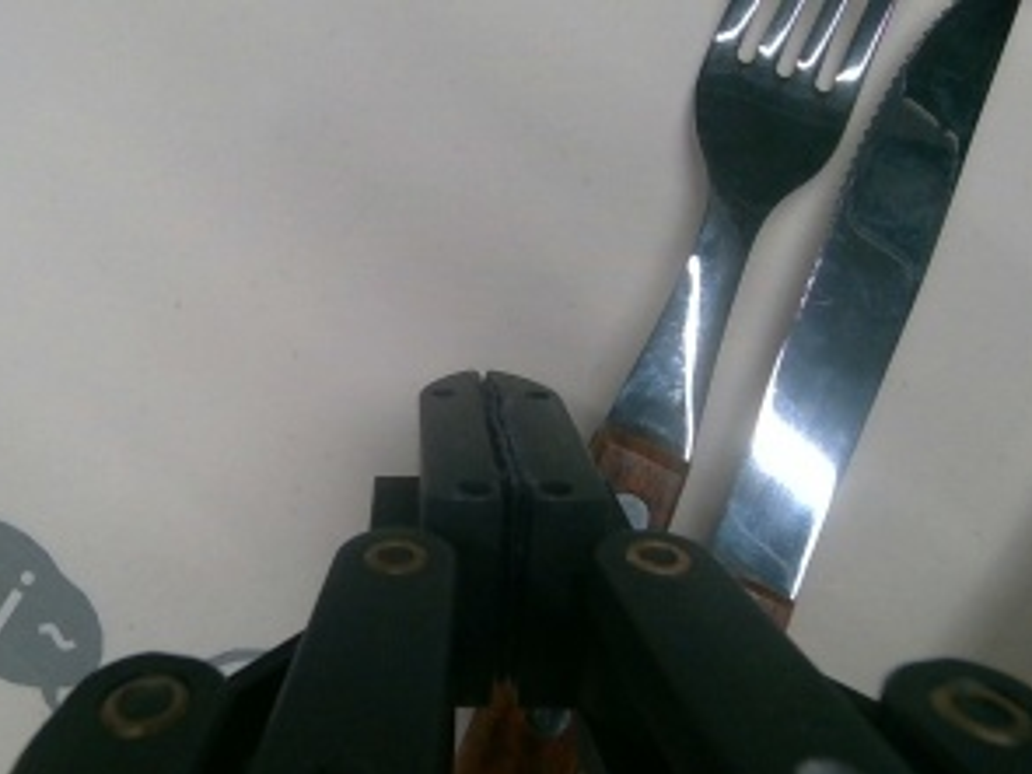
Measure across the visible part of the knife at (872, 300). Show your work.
Real size ≈ 1.4 cm
Endpoints: (812, 277), (906, 314)
Apparent size = sqrt((906 - 812)^2 + (314 - 277)^2) = 101 px
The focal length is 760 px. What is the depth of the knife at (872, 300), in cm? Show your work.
Depth = focal length * real size / apparent size = 760 * 1.4 / 101 = 10.5 cm
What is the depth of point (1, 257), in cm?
11.9
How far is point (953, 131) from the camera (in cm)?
11.2
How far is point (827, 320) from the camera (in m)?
0.108
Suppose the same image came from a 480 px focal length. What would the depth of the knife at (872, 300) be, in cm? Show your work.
Depth = focal length * real size / apparent size = 480 * 1.4 / 101 = 6.7 cm
